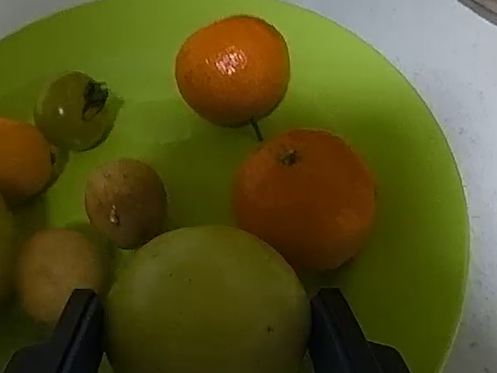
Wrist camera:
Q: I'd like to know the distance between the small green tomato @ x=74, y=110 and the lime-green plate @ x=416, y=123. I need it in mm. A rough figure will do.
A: Measured in 3D, the distance from the small green tomato to the lime-green plate is 118 millimetres.
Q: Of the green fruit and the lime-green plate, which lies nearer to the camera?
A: In the depth comparison of the green fruit and the lime-green plate, the closer one is the green fruit.
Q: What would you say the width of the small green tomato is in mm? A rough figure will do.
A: Measured across, the small green tomato comes to 29 millimetres.
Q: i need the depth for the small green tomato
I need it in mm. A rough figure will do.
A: The small green tomato appears at a camera distance of 177 millimetres.
